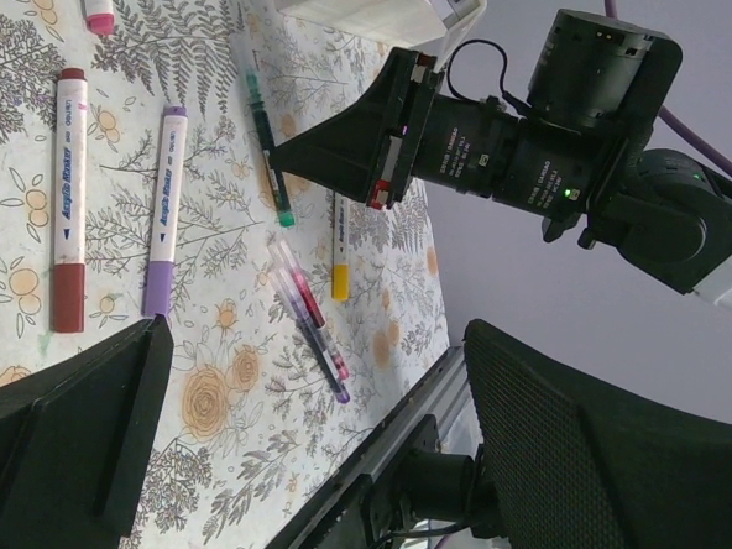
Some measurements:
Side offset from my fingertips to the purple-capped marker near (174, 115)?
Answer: The left/right gap between the gripper fingers and the purple-capped marker near (174, 115) measures 82 mm left.
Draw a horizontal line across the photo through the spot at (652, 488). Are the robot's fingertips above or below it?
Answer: The robot's fingertips appear above the spot at (652, 488) in the photo.
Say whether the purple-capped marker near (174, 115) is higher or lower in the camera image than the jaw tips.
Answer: The purple-capped marker near (174, 115) is higher in the camera image.
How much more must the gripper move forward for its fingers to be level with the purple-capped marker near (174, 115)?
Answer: Along the gripper's pointing direction, the purple-capped marker near (174, 115) lies ahead of the fingertips by 176 mm.
